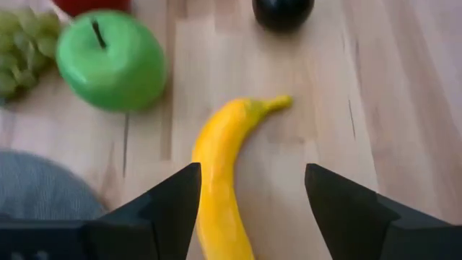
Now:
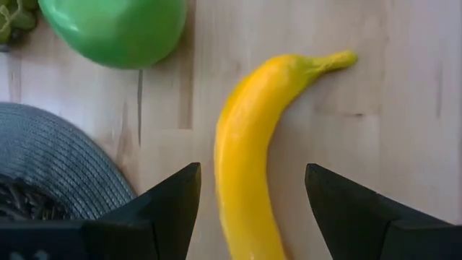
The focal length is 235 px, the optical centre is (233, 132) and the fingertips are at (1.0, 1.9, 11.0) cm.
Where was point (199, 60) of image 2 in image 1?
[177, 103]
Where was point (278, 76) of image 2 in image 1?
[238, 113]
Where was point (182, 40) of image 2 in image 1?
[164, 91]
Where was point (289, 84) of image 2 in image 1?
[246, 118]
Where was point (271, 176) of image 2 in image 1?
[238, 194]
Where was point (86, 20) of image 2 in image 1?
[92, 75]
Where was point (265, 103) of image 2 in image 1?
[229, 132]
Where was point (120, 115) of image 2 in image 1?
[107, 154]
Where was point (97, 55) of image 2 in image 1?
[98, 100]
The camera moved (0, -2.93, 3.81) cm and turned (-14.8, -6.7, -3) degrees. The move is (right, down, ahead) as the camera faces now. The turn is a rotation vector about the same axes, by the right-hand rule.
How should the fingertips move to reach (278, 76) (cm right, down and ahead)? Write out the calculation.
In image 1: (238, 113)
Lens distortion: small
With the camera's turn undone = (238, 113) rotated by (14.8, 6.7, 3) degrees = (270, 50)
Parallax in y = 50 - 76 = -26 px
Pixels from centre = 50 - 132 = -82 px
Depth = (focal length * move down - pixels from centre * move ahead) / parallax = (235 * (-2.93) - (-82) * 3.81) / (-26) = (-688.55 - (-312.42)) / (-26) = -376.13 / (-26) = 14.5 cm
Right of the camera = (x - centre x) * depth / focal length = (278 - 233) * 14.5 / 235 = 2.8 cm
Down from the camera = (y - centre y) * depth / focal length = (76 - 132) * 14.5 / 235 = -3.5 cm
Offset = (right, down, depth) - fingertips = (2.8, -3.5, 14.5) - (1.0, 1.9, 11.0) = (1.8, -5.4, 3.5) cm
Would closing now pinch that exact spot? no
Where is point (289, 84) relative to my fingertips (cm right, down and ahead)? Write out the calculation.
In image 1: (246, 118)
Lens distortion: small
With the camera's turn undone = (246, 118) rotated by (14.8, 6.7, 3) degrees = (278, 56)
Parallax in y = 56 - 84 = -28 px
Pixels from centre = 56 - 132 = -76 px
Depth = (focal length * move down - pixels from centre * move ahead) / parallax = (235 * (-2.93) - (-76) * 3.81) / (-28) = (-688.55 - (-289.56)) / (-28) = -398.99 / (-28) = 14.2 cm
Right of the camera = (x - centre x) * depth / focal length = (289 - 233) * 14.2 / 235 = 3.4 cm
Down from the camera = (y - centre y) * depth / focal length = (84 - 132) * 14.2 / 235 = -2.9 cm
Offset = (right, down, depth) - fingertips = (3.4, -2.9, 14.2) - (1.0, 1.9, 11.0) = (2.4, -4.8, 3.2) cm
Would closing now pinch that exact spot? no
